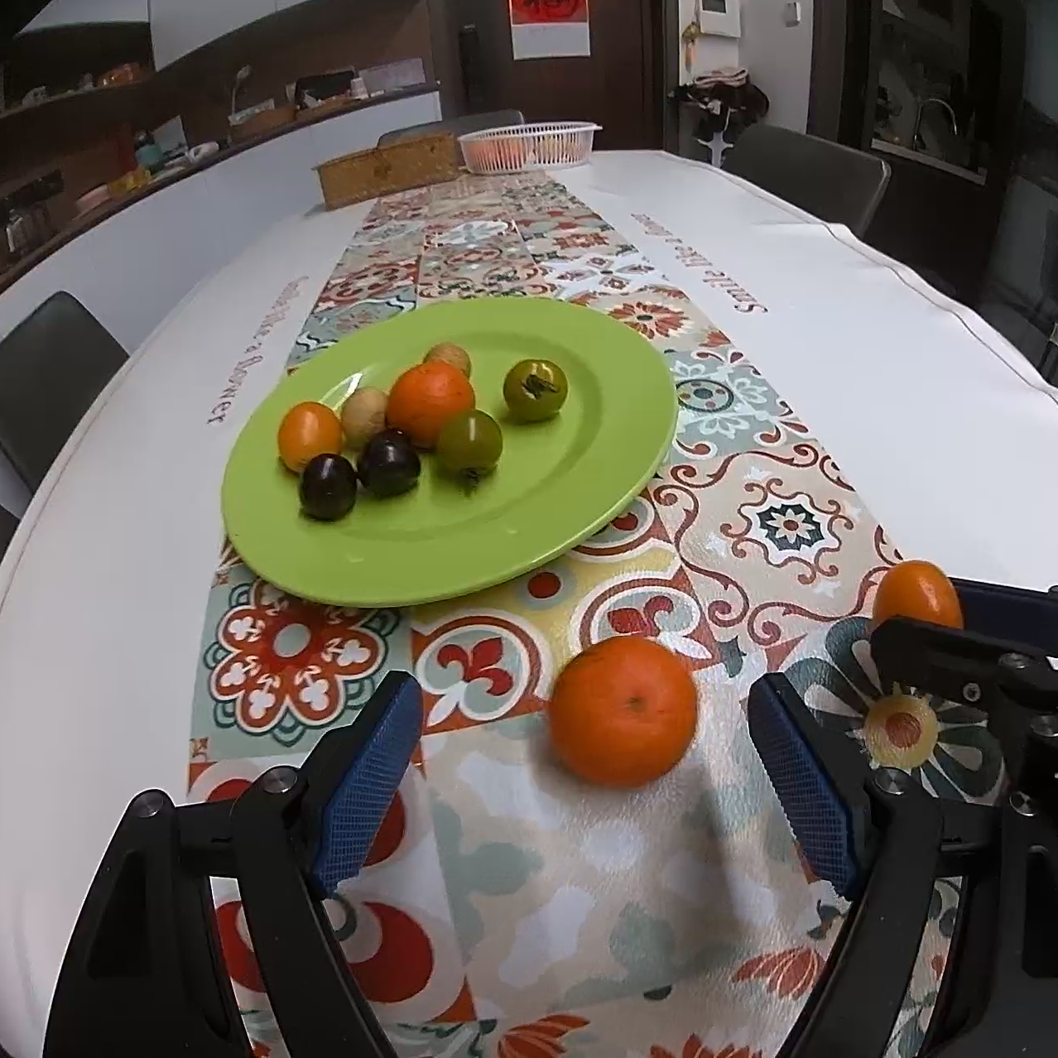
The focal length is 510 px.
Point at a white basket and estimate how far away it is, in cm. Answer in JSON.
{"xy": [530, 145], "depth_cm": 65.4}
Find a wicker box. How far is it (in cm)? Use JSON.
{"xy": [387, 173], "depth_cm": 67.0}
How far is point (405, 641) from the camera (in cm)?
16.6
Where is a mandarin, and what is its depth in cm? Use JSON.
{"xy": [623, 701], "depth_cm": 12.2}
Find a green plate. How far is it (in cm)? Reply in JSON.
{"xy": [591, 479], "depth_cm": 18.7}
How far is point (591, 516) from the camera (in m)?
0.170
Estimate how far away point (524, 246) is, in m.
0.411
